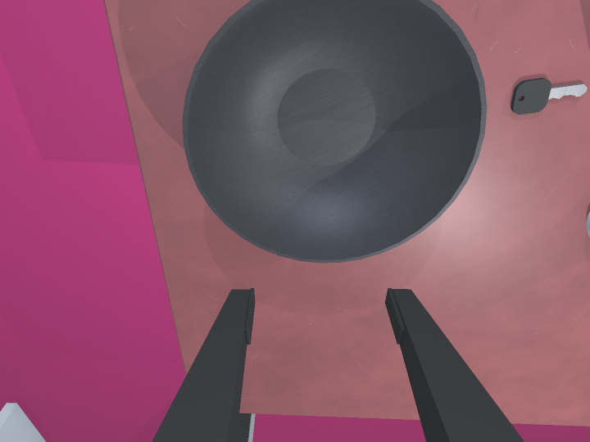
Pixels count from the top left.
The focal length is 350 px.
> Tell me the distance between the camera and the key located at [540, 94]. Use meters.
~0.254m
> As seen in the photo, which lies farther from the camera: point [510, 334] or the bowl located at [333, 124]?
point [510, 334]
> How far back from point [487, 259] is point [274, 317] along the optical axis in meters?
~0.053m
